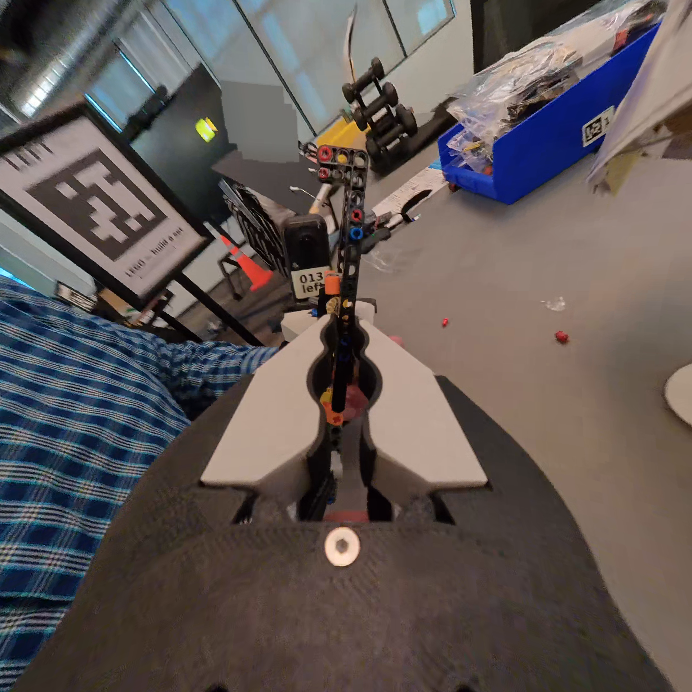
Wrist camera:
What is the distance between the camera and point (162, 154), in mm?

Relative to the camera, point (162, 154) sits at a depth of 3056mm.

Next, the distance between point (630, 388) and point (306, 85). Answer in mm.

The real-world distance between point (630, 388) and point (306, 85) is approximately 5251mm.

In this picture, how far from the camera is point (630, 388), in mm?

The camera is separated from point (630, 388) by 217mm.

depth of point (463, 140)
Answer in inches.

Point (463, 140) lies at roughly 21.1in from the camera.

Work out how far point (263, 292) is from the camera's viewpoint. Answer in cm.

From the viewpoint of this photo, point (263, 292) is 355.8cm away.

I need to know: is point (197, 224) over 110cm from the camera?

No

